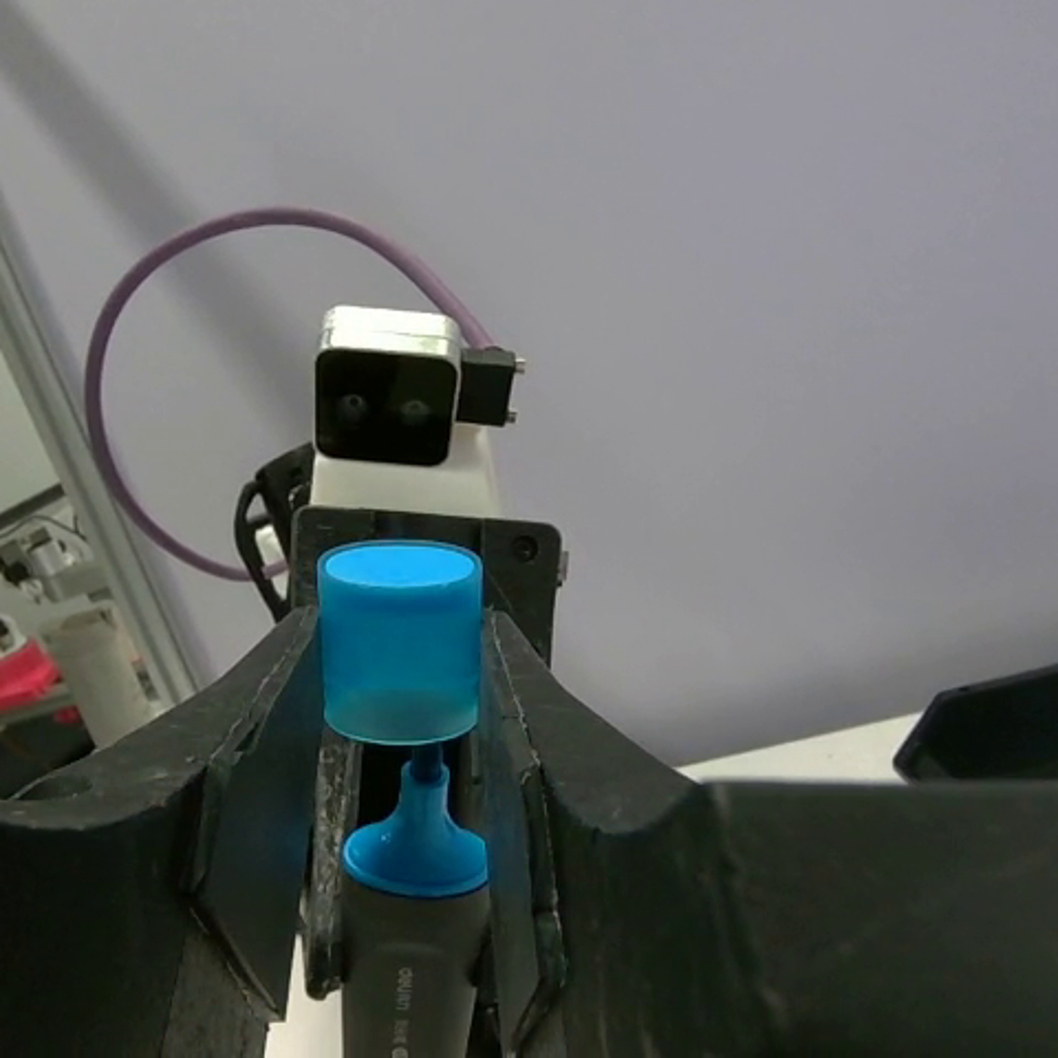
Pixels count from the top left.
The width across the blue cap at (402, 605) works out to 0.023 m.
The z-distance from the camera to the blue cap at (402, 605) is 0.122 m.
